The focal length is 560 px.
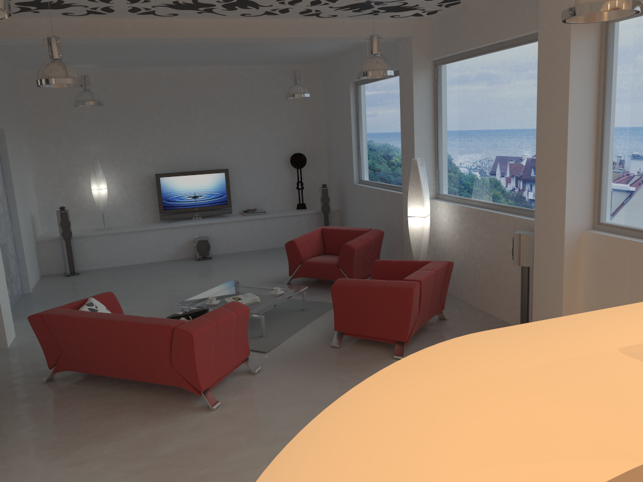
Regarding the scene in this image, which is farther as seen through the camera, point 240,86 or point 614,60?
point 240,86

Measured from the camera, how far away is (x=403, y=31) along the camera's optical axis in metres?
7.04

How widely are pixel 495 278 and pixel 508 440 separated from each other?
567cm

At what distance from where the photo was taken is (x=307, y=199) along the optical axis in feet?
37.8

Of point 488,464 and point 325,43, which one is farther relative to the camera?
point 325,43

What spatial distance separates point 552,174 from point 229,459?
358 cm

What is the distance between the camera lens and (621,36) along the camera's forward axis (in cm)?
447

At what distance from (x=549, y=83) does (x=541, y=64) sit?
20cm

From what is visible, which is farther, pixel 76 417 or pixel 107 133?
pixel 107 133

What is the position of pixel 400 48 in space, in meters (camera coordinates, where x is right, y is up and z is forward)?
(1.05, 2.57, 7.42)

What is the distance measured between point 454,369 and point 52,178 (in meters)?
10.3

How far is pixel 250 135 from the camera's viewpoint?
10936 mm

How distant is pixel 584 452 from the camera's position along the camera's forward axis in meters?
0.80

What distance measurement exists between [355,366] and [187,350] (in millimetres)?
1627

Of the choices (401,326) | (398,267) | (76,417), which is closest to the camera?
(76,417)

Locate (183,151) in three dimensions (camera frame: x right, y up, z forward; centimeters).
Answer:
(-263, 170, 1059)

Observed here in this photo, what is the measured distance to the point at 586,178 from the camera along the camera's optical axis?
4842mm

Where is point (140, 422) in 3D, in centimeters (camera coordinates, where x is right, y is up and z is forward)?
(-144, -144, 443)

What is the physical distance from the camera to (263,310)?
6.12 metres

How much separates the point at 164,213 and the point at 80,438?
6.63 metres

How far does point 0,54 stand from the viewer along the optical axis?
7937mm

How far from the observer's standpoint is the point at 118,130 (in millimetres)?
10185

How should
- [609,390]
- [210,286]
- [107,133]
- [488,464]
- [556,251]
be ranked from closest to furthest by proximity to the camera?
[488,464], [609,390], [556,251], [210,286], [107,133]
